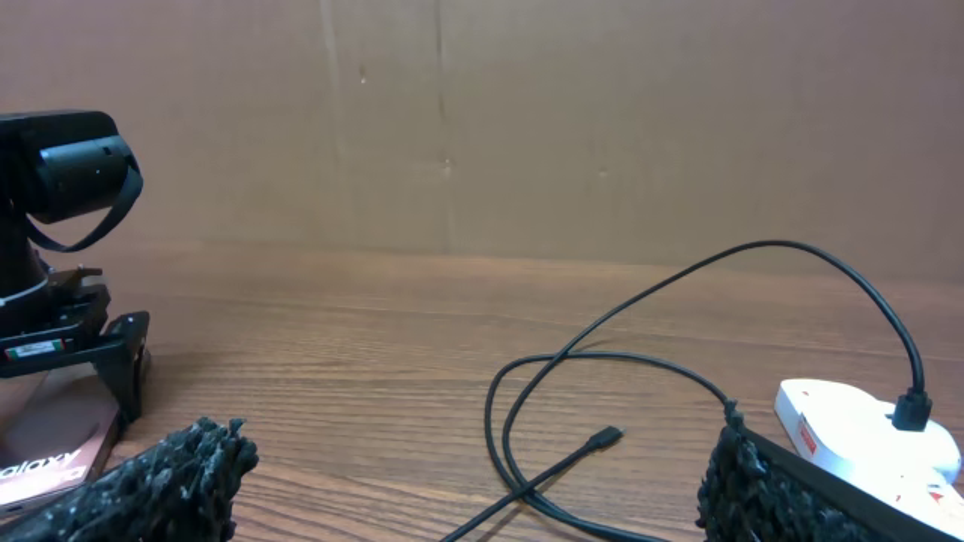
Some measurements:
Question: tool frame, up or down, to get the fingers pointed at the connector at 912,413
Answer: In the tool frame, the vertical direction toward the connector at 912,413 is down.

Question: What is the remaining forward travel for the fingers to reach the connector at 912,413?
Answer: 137 mm from the fingertips.

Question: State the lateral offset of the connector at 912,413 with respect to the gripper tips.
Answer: For the connector at 912,413: 235 mm to the right.

